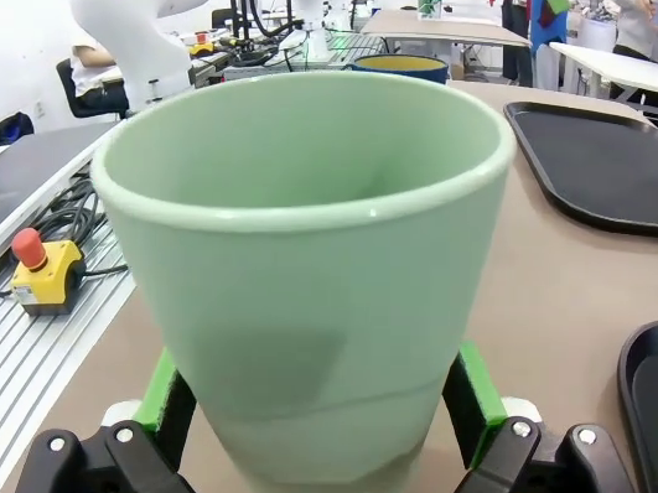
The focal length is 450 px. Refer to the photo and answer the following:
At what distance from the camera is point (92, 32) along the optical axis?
1.715 feet

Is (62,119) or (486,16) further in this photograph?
(486,16)

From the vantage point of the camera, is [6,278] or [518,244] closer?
[518,244]

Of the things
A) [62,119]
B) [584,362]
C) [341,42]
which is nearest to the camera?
[584,362]

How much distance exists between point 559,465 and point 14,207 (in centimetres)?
79.7

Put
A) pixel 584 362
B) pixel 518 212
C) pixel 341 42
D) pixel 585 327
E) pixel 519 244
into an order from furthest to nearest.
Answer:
pixel 341 42
pixel 518 212
pixel 519 244
pixel 585 327
pixel 584 362

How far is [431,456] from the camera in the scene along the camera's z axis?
0.192 meters

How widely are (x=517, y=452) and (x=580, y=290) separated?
239 mm

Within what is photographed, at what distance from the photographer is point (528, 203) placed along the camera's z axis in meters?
0.381

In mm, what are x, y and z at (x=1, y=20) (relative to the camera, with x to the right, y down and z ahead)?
(-2101, -1472, 2053)

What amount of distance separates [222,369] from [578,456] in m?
0.078

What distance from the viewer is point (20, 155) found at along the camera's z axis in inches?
33.13

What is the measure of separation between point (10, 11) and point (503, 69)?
346.9 cm

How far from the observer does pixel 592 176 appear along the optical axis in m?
0.416

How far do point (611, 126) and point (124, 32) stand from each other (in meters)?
0.712

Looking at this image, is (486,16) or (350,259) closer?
(350,259)

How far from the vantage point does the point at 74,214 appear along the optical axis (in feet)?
2.050

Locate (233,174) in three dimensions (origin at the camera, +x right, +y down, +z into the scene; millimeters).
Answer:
(-27, -20, 122)

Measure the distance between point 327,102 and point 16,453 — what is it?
0.443 m

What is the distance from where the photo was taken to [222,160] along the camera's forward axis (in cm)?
11.8

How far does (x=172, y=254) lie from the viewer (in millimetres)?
63

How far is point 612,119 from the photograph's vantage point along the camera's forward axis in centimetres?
57.1

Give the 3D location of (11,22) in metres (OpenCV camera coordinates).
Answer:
(-2.071, -1.479, 2.132)
